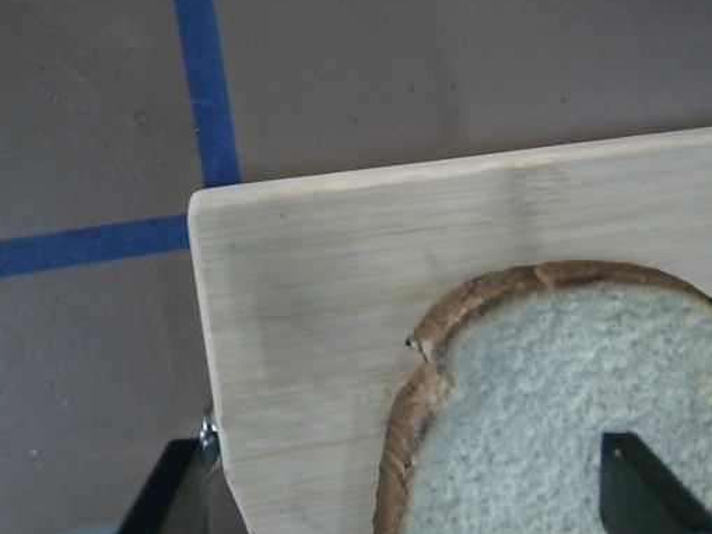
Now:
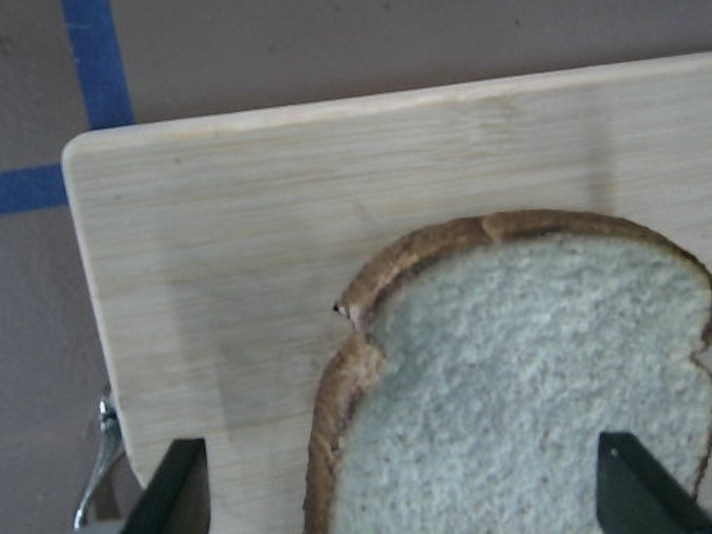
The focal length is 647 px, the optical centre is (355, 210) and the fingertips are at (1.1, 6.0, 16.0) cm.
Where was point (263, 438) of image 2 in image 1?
[341, 456]
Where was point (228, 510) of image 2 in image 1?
[308, 522]
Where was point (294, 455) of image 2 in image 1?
[367, 472]
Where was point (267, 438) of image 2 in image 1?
[345, 457]
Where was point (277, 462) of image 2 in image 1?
[352, 478]
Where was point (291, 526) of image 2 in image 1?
out of view
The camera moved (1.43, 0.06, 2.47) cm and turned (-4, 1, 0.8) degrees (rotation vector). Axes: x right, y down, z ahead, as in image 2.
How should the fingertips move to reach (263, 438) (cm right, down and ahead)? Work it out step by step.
Same point in image 1: (341, 456)
Lens distortion: small
Without the rotation = (341, 456) rotated by (4, -1, -0.8) degrees = (333, 406)
Shift in x = 333 - 263 = 70 px
Pixels from centre = 333 - 355 = -22 px
Depth = (focal length × move right - pixels from centre × move ahead) / shift = (647 × 1.43 - (-22) × 2.47) / 70 = (925.21 - (-54.34)) / 70 = 979.55 / 70 = 14.0 cm
Right of the camera = (x - centre x) × depth / focal length = (263 - 355) × 14.0 / 647 = -2.0 cm
Down from the camera = (y - centre y) × depth / focal length = (438 - 210) × 14.0 / 647 = 4.9 cm
From the fingertips = (right, down, depth) - fingertips = (-2.0, 4.9, 14.0) - (1.1, 6.0, 16.0) = (-3.1, -1.1, -2.0) cm
Between the fingers? maybe
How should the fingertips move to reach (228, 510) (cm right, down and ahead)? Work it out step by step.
Same point in image 1: (308, 522)
Lens distortion: small
Without the rotation = (308, 522) rotated by (4, -1, -0.8) degrees = (302, 469)
Shift in x = 302 - 228 = 74 px
Pixels from centre = 302 - 355 = -53 px
Depth = (focal length × move right - pixels from centre × move ahead) / shift = (647 × 1.43 - (-53) × 2.47) / 74 = (925.21 - (-130.91)) / 74 = 1056.12 / 74 = 14.3 cm
Right of the camera = (x - centre x) × depth / focal length = (228 - 355) × 14.3 / 647 = -2.8 cm
Down from the camera = (y - centre y) × depth / focal length = (510 - 210) × 14.3 / 647 = 6.6 cm
From the fingertips = (right, down, depth) - fingertips = (-2.8, 6.6, 14.3) - (1.1, 6.0, 16.0) = (-3.9, 0.6, -1.7) cm
Between the fingers? maybe
